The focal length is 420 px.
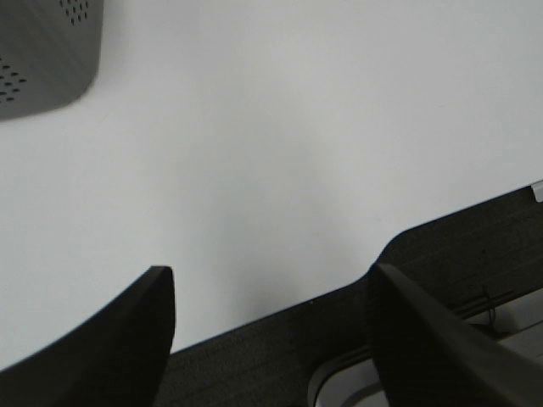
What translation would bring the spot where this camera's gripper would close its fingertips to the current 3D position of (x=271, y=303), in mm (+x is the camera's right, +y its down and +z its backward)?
(1, 61, -204)

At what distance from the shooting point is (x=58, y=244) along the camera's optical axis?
0.340 metres

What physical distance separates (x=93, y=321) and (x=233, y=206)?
26.2cm

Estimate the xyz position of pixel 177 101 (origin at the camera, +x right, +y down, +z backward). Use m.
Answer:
(-0.082, -0.075, -0.375)

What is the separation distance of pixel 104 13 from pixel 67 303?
266mm

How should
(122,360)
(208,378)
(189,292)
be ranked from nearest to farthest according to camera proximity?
(122,360) → (189,292) → (208,378)

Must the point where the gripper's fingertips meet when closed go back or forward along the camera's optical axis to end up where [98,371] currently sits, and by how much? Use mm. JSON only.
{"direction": "back", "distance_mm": 51}

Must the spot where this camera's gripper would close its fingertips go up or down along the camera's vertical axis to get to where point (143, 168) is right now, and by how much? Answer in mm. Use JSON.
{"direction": "up", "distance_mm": 46}

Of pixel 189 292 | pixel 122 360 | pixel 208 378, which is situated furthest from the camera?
pixel 208 378

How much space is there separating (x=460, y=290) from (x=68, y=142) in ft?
3.478

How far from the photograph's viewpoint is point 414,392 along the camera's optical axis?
8.9 centimetres

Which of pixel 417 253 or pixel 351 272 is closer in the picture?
pixel 351 272

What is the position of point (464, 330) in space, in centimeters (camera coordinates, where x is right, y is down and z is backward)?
(3.9, 2.9, -8.4)

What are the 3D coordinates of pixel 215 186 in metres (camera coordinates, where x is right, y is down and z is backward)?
(-0.046, 0.002, -0.352)

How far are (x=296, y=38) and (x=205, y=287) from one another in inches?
9.42

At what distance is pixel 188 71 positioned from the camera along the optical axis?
0.384 meters

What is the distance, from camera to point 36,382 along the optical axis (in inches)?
2.54

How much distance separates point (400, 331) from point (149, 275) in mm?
62

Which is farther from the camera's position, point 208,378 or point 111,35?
point 208,378

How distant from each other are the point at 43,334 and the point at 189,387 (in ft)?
2.598

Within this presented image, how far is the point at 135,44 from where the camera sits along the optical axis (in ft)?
1.285

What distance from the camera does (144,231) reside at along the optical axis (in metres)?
0.342

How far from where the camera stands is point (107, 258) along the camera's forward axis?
337 millimetres

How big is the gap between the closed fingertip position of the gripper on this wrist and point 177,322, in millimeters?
225

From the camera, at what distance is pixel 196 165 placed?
0.358m

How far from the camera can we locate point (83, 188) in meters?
0.353

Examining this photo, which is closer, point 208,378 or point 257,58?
point 257,58
